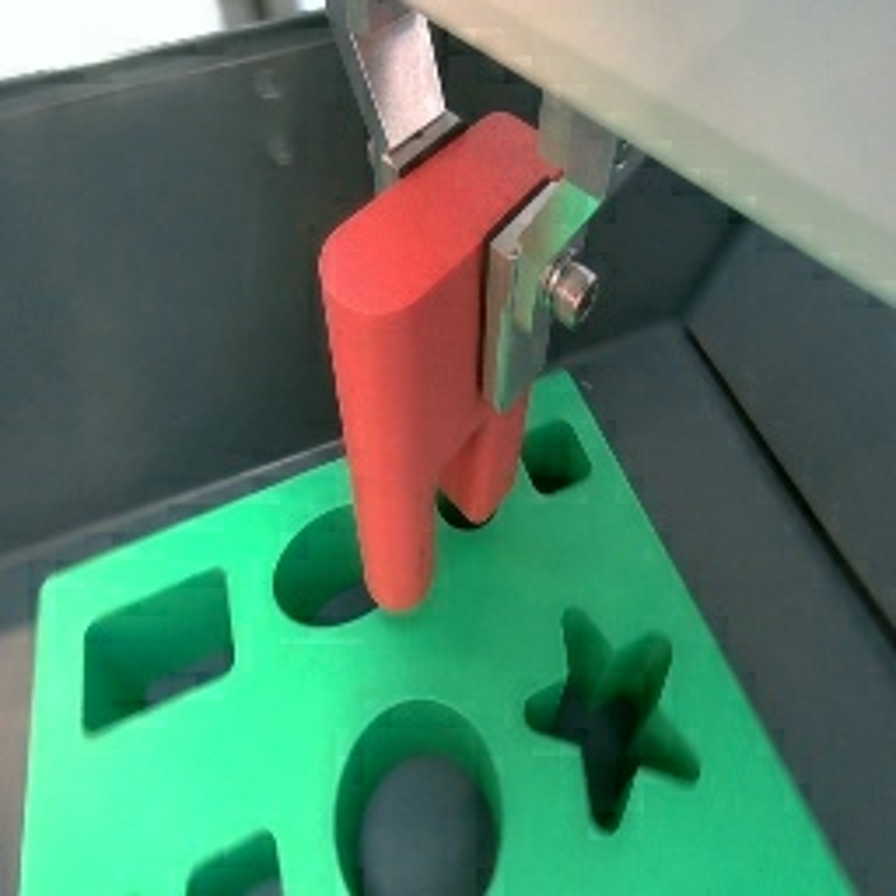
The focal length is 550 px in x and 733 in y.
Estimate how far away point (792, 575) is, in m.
0.258
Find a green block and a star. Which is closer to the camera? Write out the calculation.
Green block: pixel (565, 607), depth: about 20.1 cm
Star: pixel (607, 701), depth: about 22.5 cm
Compare the depths: 20.1 < 22.5
Closer: green block
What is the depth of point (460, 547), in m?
0.213
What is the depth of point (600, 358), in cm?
32.7
